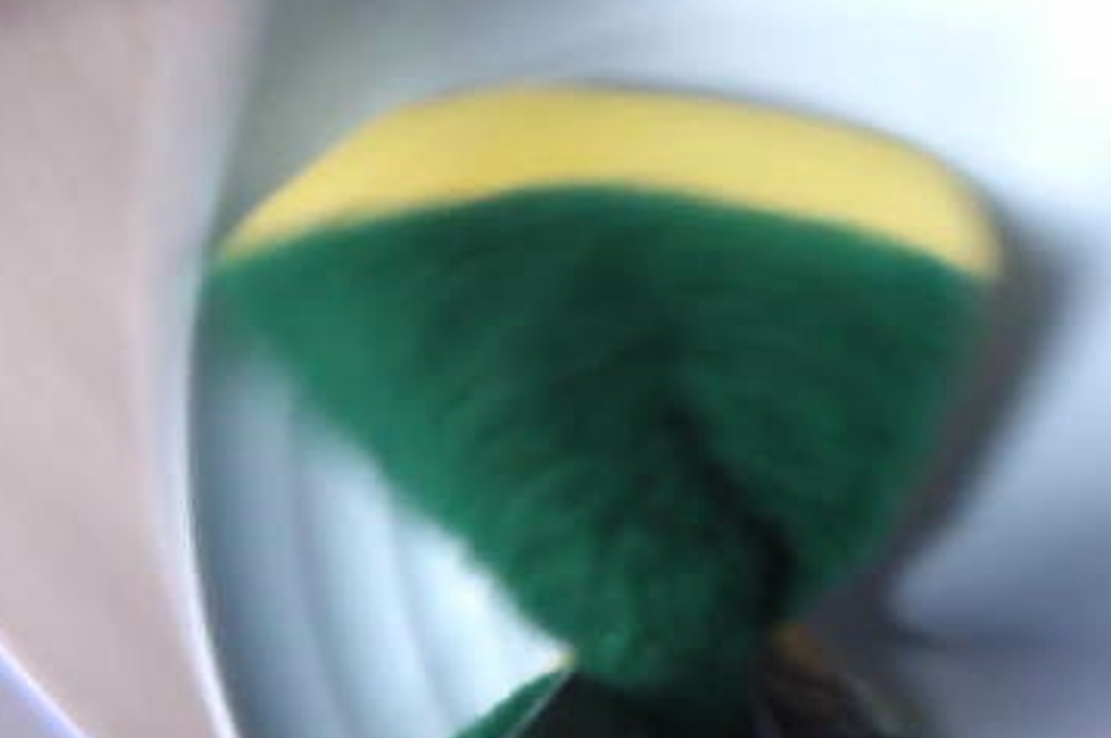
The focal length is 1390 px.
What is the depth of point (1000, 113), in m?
0.138
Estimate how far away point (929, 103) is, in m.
0.141
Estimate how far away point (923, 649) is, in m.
0.172
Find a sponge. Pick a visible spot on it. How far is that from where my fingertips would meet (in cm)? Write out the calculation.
Where the fingertips would meet: at (697, 640), depth ≈ 13.4 cm
Sponge: at (650, 336), depth ≈ 13.3 cm
Forward = object depth − fingertip depth = 13.3 − 13.4 = -0.1 cm
Right of the fingertips ≈ -0.4 cm
Down from the fingertips ≈ -2.9 cm
Straight-line distance = √(forward² + right² + down²) = √((-0.1)² + (-0.4)² + (-2.9)²) = 2.9 cm
